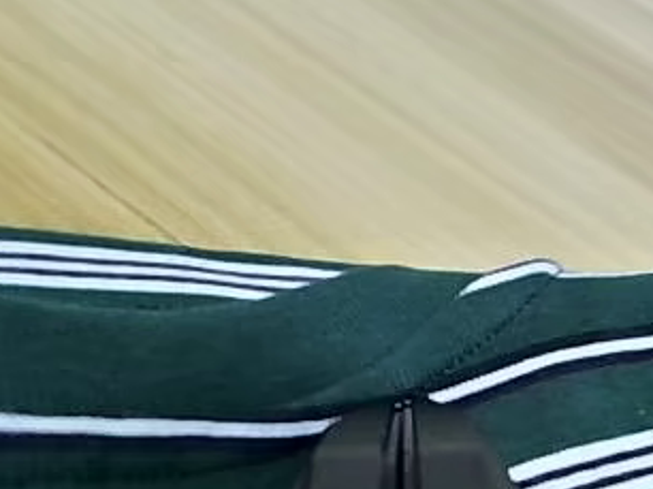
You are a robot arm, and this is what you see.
Question: which one is more distant the point at (474, 475) or the point at (566, 280)
Answer: The point at (566, 280)

Question: which one is more distant the point at (56, 282) or the point at (470, 455)
Answer: The point at (56, 282)

Question: which one is more distant the point at (549, 366) or the point at (45, 246)
Answer: The point at (45, 246)

Question: Can you tell how far the point at (280, 302) is from the camera?
Answer: Approx. 11.5 centimeters

